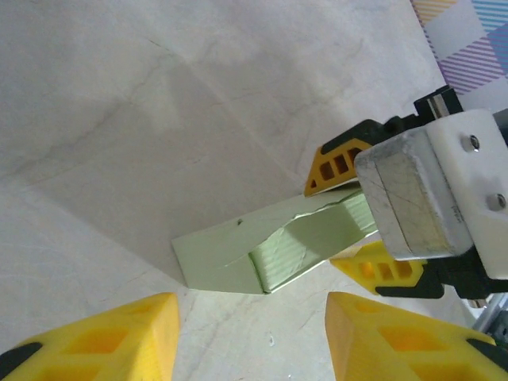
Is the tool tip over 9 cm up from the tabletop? yep
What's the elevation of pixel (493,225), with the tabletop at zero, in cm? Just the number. 20.1
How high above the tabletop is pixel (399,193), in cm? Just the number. 18.0
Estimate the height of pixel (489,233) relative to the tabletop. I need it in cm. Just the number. 19.9
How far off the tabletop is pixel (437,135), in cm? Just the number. 19.5
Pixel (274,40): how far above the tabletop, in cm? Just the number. 0.0
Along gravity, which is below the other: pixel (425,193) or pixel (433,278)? pixel (433,278)
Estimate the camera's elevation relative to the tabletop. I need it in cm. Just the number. 23.8
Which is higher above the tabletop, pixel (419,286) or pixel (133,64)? pixel (419,286)
